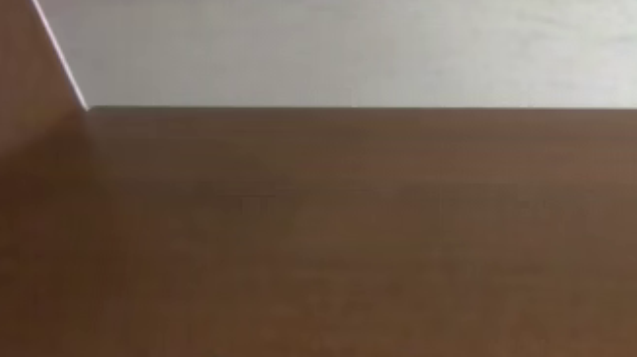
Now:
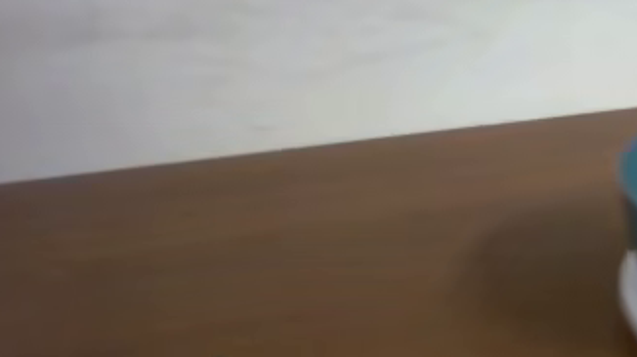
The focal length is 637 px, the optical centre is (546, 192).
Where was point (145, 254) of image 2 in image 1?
[459, 184]
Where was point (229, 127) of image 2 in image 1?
[535, 80]
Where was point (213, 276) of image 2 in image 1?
[515, 214]
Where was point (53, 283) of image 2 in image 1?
[389, 196]
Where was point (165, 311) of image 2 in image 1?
[474, 237]
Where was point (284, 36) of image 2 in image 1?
out of view
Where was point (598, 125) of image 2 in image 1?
out of view
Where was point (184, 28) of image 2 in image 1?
out of view
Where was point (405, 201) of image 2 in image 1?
out of view
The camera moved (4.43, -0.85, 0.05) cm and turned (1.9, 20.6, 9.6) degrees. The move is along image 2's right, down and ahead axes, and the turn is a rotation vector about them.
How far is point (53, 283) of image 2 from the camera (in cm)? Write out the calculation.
In image 1: (389, 196)
Lens distortion: too large to triangulate
Depth by eye ≈ 41.5 cm
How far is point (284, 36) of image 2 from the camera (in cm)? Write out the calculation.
In image 1: out of view, so can't triangulate
Depth by eye ≈ 55.2 cm
